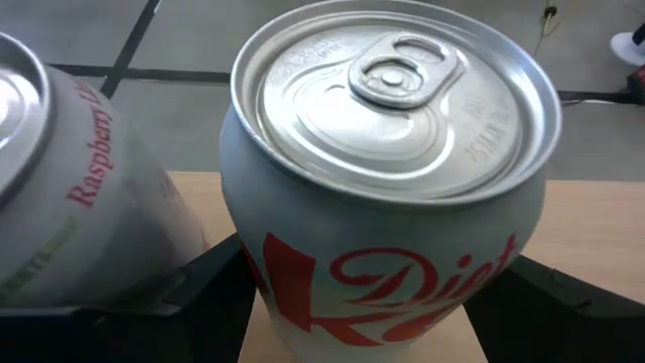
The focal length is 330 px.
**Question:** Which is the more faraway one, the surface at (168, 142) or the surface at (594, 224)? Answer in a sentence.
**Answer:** The surface at (168, 142) is more distant.

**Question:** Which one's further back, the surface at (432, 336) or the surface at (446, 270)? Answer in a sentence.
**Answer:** The surface at (432, 336) is further.

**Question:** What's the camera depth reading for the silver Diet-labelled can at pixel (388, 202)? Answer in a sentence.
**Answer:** That's 2.2 in.

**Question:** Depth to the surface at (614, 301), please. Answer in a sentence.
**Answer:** I'd estimate 2.4 in.

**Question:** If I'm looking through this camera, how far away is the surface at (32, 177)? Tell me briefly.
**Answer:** 1.9 in or so.

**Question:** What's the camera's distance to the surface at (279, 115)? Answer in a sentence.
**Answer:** It's about 2.6 in away.

